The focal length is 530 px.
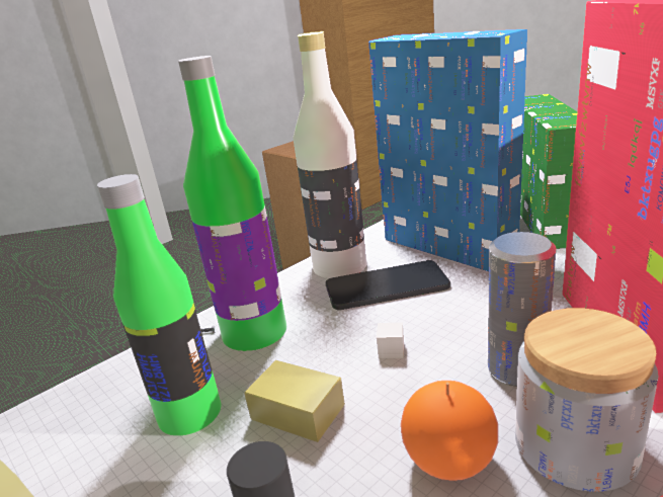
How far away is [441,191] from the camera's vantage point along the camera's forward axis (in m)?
0.678

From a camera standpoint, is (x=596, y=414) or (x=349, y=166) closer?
(x=596, y=414)

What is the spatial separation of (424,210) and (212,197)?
31.7cm

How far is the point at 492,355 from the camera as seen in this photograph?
48.1 cm

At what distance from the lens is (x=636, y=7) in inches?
15.64

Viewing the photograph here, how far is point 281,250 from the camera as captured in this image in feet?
6.667

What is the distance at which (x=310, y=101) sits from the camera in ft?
2.049

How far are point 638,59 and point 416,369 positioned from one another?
12.74 inches

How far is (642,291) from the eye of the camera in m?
0.431

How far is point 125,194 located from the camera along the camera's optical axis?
39.4cm

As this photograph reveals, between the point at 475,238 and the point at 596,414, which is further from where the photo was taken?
the point at 475,238

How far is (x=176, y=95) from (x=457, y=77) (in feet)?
7.982

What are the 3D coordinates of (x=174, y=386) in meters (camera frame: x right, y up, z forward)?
(-0.134, -0.118, 0.451)

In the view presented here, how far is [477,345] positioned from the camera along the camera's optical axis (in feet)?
1.770

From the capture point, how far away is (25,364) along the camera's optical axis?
1.786 metres

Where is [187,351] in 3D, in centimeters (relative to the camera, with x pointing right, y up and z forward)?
(-12.2, -8.7, 44.7)

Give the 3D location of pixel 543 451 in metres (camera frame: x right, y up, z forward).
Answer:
(0.151, -0.145, 0.376)

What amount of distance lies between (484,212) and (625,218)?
0.206m

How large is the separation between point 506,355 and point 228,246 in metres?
0.281

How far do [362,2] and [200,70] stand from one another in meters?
2.115
